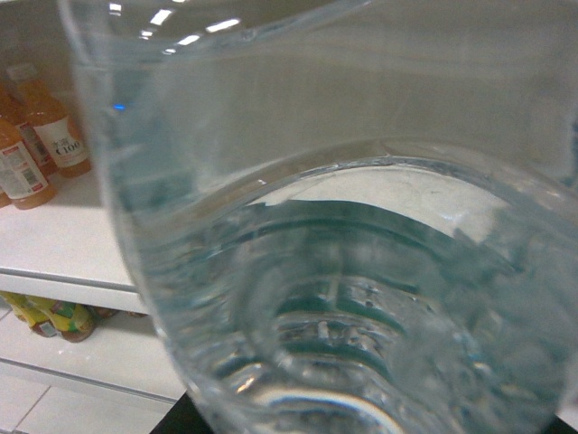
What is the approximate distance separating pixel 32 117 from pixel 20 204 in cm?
14.8

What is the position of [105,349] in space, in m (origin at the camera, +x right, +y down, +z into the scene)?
(-0.379, 0.246, 0.702)

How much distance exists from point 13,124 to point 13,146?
0.062 m

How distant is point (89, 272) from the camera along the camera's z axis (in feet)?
1.451

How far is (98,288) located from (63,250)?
0.118m

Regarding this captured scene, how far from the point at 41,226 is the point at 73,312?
221mm

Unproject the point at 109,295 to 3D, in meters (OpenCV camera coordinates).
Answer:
(-0.222, 0.084, 0.421)

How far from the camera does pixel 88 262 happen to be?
0.459 m

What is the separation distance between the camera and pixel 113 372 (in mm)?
655

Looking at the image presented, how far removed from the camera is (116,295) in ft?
1.370

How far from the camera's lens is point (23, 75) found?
595mm

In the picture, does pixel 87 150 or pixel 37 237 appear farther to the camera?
pixel 87 150

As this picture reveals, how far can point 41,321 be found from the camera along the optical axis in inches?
28.27

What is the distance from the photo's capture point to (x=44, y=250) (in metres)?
0.501

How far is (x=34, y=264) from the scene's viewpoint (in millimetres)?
474

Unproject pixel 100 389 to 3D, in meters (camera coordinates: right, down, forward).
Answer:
(-0.352, 0.294, 0.636)

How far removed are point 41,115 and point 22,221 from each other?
0.181 m

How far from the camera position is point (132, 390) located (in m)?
0.623

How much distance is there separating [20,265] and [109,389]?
282mm
